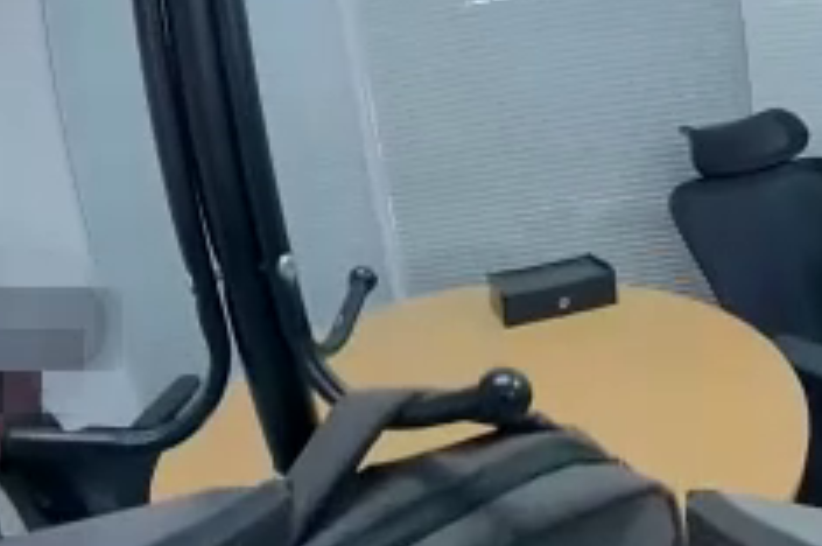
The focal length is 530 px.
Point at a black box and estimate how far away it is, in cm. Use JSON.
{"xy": [554, 288], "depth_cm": 101.1}
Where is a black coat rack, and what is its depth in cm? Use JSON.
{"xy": [201, 64], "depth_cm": 21.0}
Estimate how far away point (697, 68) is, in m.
1.275
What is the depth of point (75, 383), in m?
1.391
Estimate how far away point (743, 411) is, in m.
0.622
